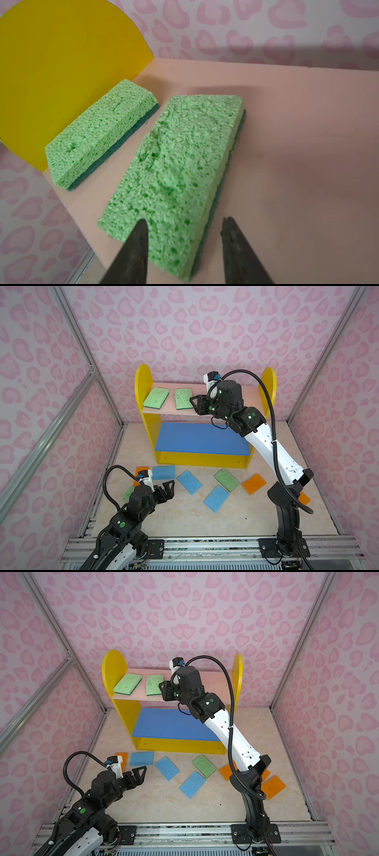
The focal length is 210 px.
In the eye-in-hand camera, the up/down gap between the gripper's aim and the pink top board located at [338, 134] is 1.6 cm up.
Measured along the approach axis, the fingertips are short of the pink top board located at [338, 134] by 4.9 cm.
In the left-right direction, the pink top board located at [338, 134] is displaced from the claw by 10.0 cm right.
